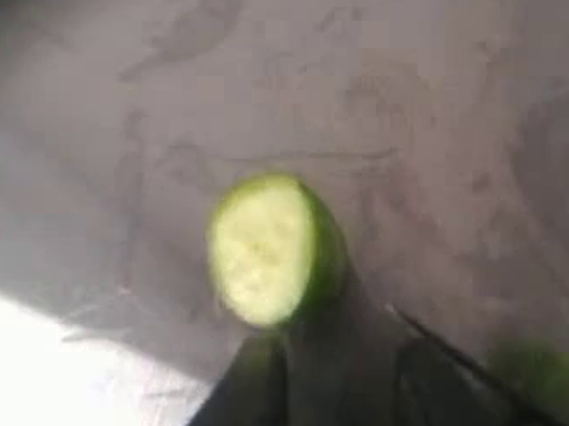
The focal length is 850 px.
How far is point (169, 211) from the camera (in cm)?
13.8
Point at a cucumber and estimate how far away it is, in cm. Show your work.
Position in the image: (275, 238)
Edges: (239, 183), (305, 314)
Size in pixels = sqrt((305 - 239)**2 + (314 - 183)**2) = 147 px
Actual size ~ 2.2 cm
Depth = focal length * actual size / size in pixels = 850 * 2.2 / 147 = 12.7 cm
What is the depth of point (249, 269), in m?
0.124
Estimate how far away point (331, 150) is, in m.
0.141
